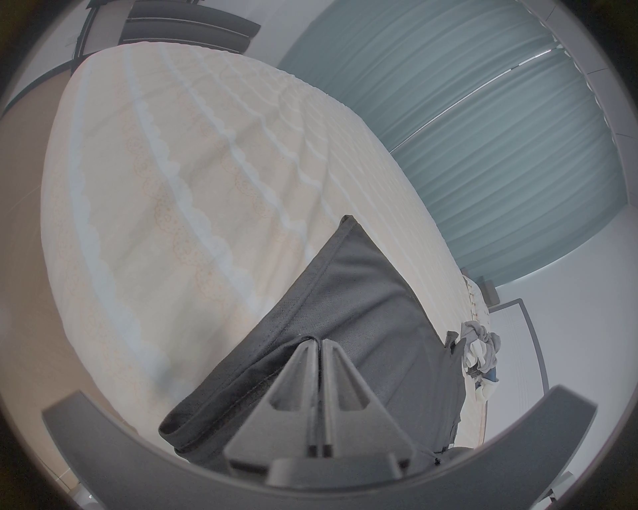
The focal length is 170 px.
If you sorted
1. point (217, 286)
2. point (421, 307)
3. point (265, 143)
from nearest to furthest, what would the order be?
point (217, 286), point (265, 143), point (421, 307)

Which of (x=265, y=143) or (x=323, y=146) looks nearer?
(x=265, y=143)

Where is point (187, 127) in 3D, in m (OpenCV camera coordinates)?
(-0.136, -0.132, 0.125)

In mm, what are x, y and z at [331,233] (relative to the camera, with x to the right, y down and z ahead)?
(16, -27, 211)

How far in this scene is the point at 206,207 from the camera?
120mm

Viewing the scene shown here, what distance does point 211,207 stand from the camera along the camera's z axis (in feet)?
0.403

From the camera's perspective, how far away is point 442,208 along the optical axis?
130.1cm

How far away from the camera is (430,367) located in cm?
24.2

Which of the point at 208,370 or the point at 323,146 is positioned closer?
the point at 208,370

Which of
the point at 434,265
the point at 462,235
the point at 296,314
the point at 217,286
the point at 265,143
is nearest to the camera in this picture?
the point at 217,286

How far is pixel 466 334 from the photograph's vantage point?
49.6 centimetres

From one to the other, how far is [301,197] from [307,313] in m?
0.133

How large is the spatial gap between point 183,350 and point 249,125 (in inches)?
10.09

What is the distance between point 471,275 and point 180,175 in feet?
6.983

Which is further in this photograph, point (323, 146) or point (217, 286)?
point (323, 146)

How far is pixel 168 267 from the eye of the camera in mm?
88

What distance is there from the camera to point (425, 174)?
1257 millimetres

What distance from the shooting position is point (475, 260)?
4.339 feet

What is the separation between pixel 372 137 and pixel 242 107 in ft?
2.934

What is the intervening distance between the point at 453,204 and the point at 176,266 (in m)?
1.762

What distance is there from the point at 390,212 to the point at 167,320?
17.53 inches

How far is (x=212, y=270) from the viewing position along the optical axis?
0.350ft

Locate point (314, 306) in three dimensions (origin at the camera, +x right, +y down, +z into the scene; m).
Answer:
(-0.004, 0.044, 0.144)
